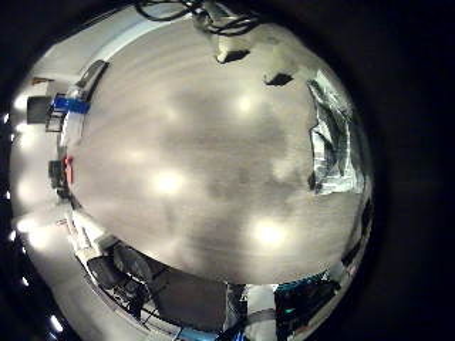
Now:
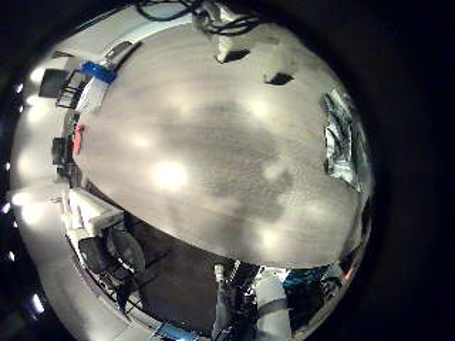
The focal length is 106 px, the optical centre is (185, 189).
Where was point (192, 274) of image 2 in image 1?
[201, 279]
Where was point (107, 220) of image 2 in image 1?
[110, 238]
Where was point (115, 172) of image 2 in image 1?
[103, 206]
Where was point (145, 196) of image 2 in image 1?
[129, 228]
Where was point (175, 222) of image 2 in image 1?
[156, 249]
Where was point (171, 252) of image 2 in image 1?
hidden
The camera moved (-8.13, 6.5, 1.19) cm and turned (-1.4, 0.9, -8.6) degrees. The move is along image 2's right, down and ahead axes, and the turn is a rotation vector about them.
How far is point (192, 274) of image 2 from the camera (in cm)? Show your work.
Same point in image 1: (201, 279)
Lens distortion: too large to triangulate
Depth: about 118.2 cm
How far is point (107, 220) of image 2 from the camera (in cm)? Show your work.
Same point in image 1: (110, 238)
Lens distortion: too large to triangulate
Depth: about 107.7 cm
